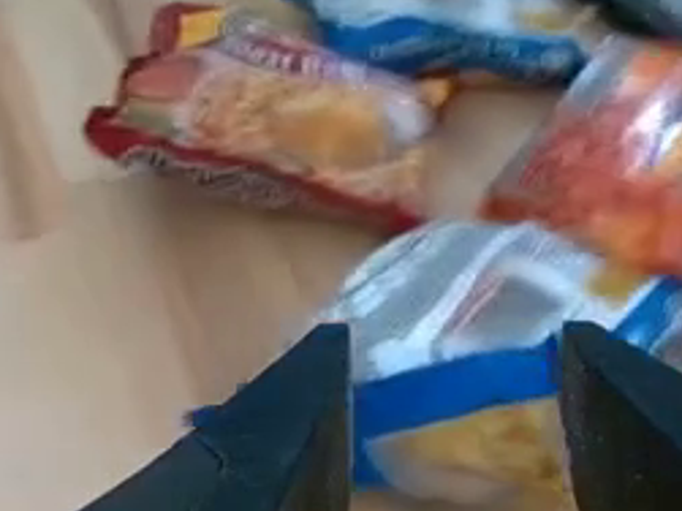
In this photo, of pixel (517,341) and pixel (474,107), the one closer to the camera is pixel (517,341).
In this photo, of pixel (283,251) and pixel (80,142), the one closer to the camera is pixel (283,251).
In this photo, of pixel (395,25) and pixel (286,259), the one closer to the camera is pixel (286,259).
Relative to the camera, pixel (677,58) sits at a depth of 369 millimeters.
